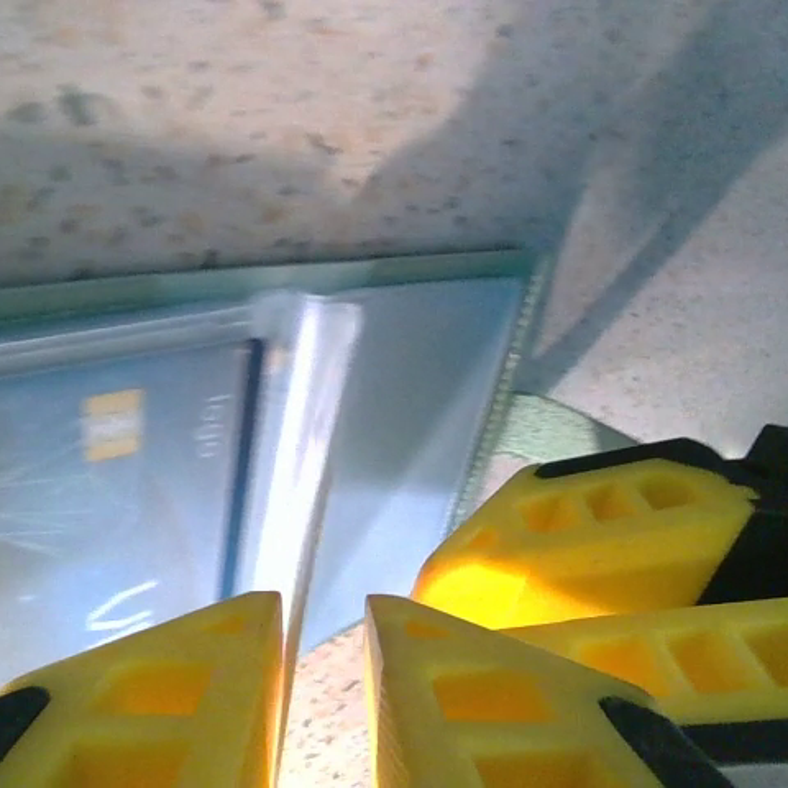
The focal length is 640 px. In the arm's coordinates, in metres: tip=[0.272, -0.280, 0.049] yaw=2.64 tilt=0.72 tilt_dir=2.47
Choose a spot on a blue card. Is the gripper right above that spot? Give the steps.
Blue card: at (71, 493)
Going straight down, the gripper lands at: (210, 514)
Gap right in the picture ≈ -0.021 m
Gap up in the picture ≈ 0.018 m
Picture right, in the arm's axes = (cos(yaw), sin(yaw)) = (cos(2.64), sin(2.64)) = (-0.877, 0.481)
Picture up, in the arm's axes = (-sin(yaw), cos(yaw)) = (-0.481, -0.877)
Move = gap right × picture right + gap up × picture up = -0.021 × (-0.877, 0.481) + 0.018 × (-0.481, -0.877) = (0.010, -0.026) m
Goal = tip + move = (0.272, -0.280) + (0.010, -0.026) = (0.282, -0.306) m
Distance to move = √(0.010² + (-0.026)²) = 0.028 m
Lined up (within 0.02 m)? 0.028 ≥ 0.02, so no
